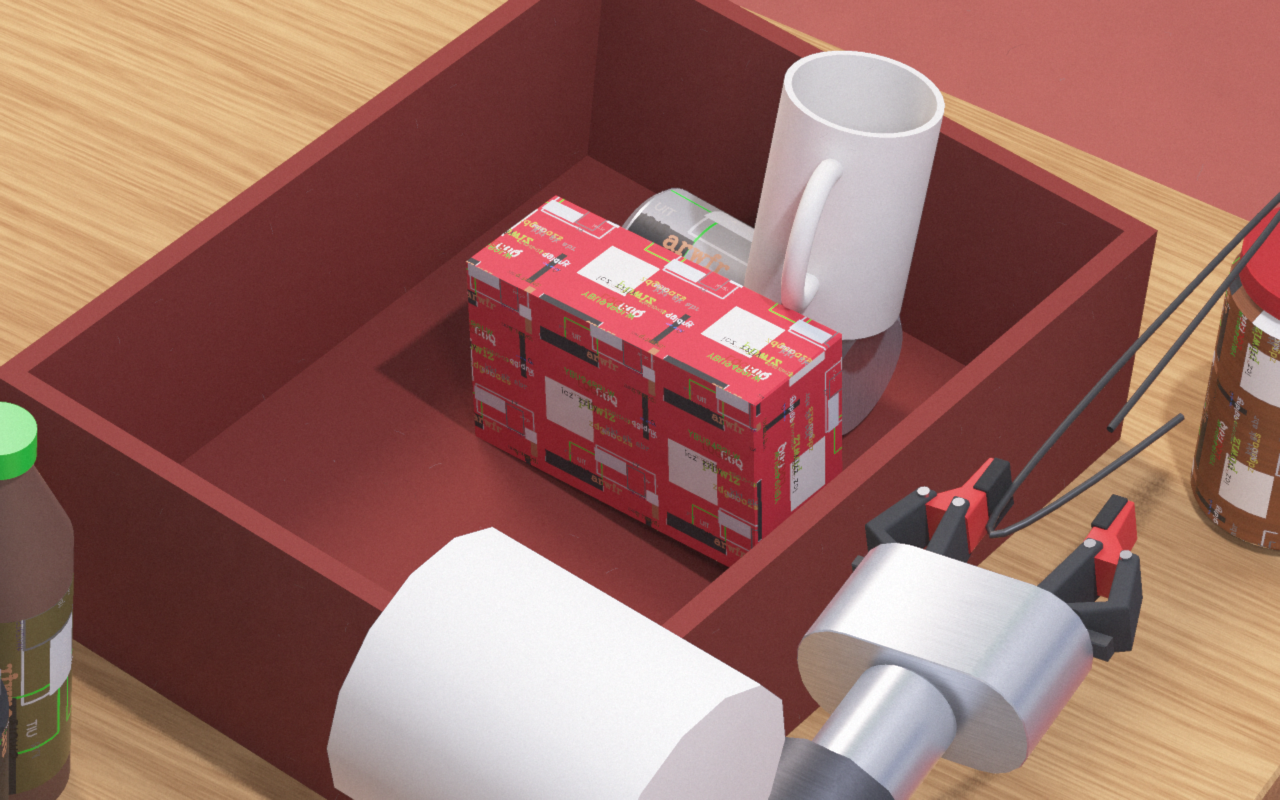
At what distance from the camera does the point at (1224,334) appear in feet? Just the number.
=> 7.9
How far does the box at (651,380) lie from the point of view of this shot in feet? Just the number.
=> 7.8
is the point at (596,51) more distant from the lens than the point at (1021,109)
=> Nope
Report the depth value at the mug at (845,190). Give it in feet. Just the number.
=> 7.8
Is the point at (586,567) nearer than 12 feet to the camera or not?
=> Yep
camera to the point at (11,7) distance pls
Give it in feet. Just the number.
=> 8.8
